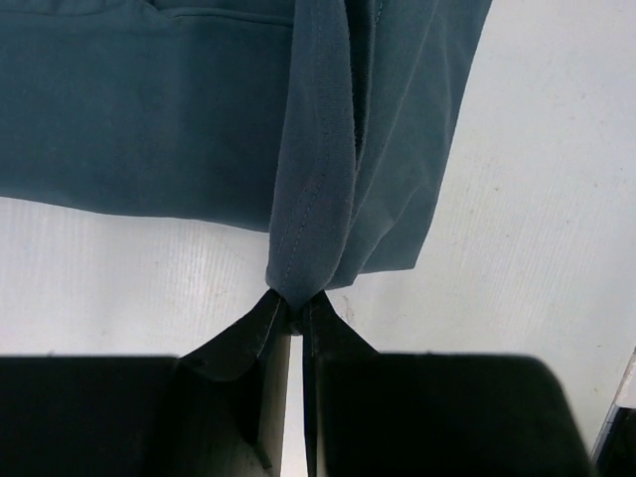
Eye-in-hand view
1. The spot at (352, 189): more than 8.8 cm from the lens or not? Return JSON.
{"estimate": true}
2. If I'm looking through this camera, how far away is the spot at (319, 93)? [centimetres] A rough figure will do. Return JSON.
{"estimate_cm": 13}
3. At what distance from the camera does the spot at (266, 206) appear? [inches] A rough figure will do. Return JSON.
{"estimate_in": 10}
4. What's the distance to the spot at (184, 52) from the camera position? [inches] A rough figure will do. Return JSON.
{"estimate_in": 9}
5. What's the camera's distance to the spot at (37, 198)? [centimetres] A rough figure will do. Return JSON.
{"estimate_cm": 23}
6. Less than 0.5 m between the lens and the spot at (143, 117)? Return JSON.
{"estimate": true}
